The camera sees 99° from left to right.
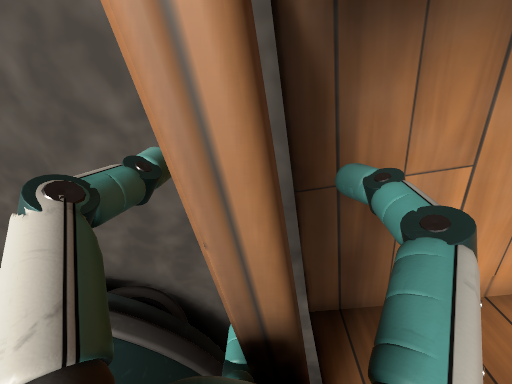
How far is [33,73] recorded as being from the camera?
20.7cm

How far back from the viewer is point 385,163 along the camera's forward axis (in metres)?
0.166

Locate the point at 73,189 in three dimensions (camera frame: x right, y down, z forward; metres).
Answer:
(-0.056, -0.001, 0.068)

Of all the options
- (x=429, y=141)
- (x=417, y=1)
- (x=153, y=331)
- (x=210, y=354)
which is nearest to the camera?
(x=417, y=1)

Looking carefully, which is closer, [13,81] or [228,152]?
[228,152]

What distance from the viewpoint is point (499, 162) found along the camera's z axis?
16.3 centimetres

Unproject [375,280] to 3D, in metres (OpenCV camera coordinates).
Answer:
(0.123, 0.091, 0.226)

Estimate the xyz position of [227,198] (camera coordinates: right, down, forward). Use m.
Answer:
(-0.004, 0.001, 0.028)

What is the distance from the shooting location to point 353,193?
0.366 feet

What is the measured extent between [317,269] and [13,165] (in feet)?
1.182

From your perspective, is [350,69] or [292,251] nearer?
[350,69]

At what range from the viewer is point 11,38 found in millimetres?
194

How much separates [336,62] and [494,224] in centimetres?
19.7

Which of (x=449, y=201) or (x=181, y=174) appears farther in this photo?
(x=449, y=201)

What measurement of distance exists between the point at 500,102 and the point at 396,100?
0.221 ft

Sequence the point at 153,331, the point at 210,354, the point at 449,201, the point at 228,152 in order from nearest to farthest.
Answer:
the point at 228,152
the point at 449,201
the point at 153,331
the point at 210,354

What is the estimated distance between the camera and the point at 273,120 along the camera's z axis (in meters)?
0.221

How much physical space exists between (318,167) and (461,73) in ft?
0.336

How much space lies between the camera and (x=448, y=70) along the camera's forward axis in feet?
0.447

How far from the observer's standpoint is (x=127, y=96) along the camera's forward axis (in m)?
0.214

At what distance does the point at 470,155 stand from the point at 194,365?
374 mm

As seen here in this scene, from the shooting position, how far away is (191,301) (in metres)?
0.361

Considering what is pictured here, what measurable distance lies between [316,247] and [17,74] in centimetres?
32.7
